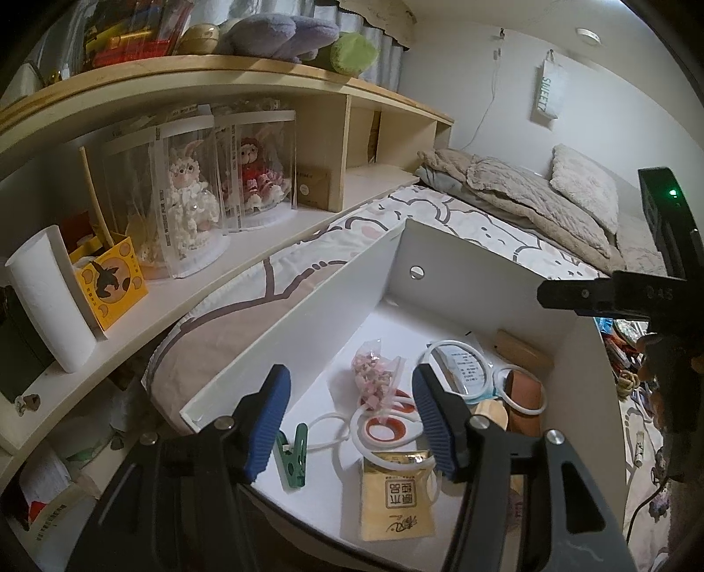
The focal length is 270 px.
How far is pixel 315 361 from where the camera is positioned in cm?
23.3

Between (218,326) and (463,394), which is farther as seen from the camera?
(218,326)

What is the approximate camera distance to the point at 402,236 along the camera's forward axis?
32.5cm

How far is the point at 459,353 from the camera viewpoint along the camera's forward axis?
0.291m

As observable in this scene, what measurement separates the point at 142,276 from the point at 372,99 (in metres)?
0.532

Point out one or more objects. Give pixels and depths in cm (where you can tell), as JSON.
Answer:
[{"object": "green clip", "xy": [293, 453], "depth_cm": 18.1}, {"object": "pink bag", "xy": [374, 374], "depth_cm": 23.7}, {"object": "paper roll", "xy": [49, 299]}, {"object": "yellow sachet", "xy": [396, 497], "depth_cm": 15.1}]

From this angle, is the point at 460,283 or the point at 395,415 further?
the point at 460,283

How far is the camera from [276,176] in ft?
1.537

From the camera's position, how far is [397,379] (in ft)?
0.793

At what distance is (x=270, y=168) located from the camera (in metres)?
0.462

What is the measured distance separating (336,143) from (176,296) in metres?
0.384

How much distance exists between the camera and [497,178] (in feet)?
2.604

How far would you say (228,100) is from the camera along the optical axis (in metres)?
0.317

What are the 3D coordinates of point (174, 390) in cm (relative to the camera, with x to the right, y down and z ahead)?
(-18.6, 9.5, 23.3)

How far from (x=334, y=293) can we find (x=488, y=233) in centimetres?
65.8

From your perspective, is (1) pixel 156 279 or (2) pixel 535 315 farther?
(1) pixel 156 279

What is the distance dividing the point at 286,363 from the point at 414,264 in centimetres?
22.3

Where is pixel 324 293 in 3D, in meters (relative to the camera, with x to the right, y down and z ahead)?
(-0.017, -0.006, 0.189)
